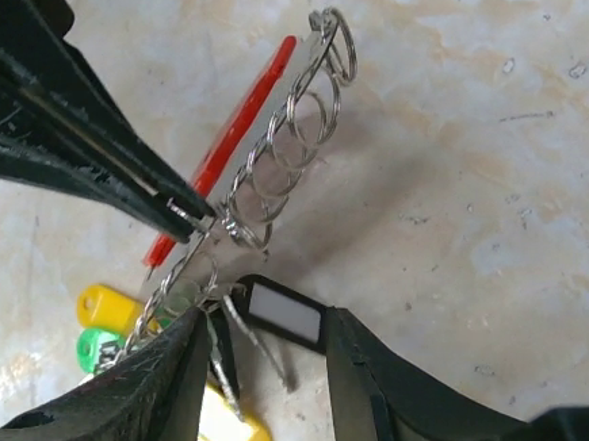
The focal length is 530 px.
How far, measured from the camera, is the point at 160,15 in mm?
273

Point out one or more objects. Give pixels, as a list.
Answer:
- white label (283, 313)

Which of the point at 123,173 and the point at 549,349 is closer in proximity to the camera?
the point at 123,173

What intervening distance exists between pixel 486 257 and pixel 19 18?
164 mm

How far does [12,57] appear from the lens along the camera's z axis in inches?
4.60

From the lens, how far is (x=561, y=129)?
0.643ft

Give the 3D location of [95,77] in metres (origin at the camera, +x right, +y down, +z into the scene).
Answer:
(-0.061, -0.044, 0.164)

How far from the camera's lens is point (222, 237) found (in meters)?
0.163

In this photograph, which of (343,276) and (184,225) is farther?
(343,276)

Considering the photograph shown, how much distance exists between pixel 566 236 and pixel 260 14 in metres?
0.164

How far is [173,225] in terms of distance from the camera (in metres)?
0.143

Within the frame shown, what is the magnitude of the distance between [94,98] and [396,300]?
0.130 m

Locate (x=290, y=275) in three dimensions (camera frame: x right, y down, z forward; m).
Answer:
(-0.002, 0.023, 0.220)

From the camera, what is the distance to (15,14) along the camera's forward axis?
0.382 feet

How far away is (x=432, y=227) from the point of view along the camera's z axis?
0.204 metres

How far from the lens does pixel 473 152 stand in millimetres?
205

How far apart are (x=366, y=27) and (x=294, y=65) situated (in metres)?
0.034

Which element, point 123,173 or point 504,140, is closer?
point 123,173
